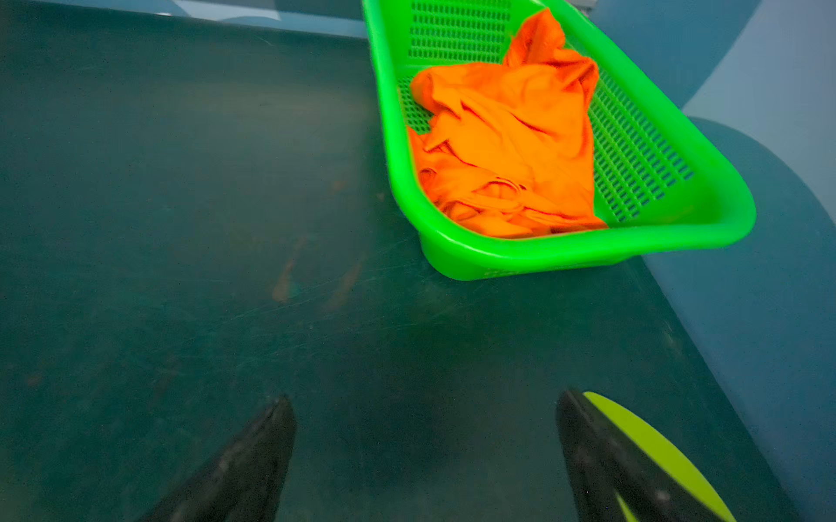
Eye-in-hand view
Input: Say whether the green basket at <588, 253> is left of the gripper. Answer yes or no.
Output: No.
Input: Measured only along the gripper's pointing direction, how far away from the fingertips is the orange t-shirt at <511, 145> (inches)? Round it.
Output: 9 in.
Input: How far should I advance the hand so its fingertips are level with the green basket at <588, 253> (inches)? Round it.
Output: 3 in.
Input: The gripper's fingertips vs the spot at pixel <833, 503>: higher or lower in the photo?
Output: Higher.
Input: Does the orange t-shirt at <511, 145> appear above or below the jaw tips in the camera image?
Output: Above.
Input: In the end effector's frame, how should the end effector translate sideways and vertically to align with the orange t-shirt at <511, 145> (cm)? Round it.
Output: Right 10 cm; up 4 cm.
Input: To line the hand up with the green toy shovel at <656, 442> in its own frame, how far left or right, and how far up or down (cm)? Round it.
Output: Right 17 cm; down 12 cm.
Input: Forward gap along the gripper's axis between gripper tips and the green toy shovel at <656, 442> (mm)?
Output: 61 mm.
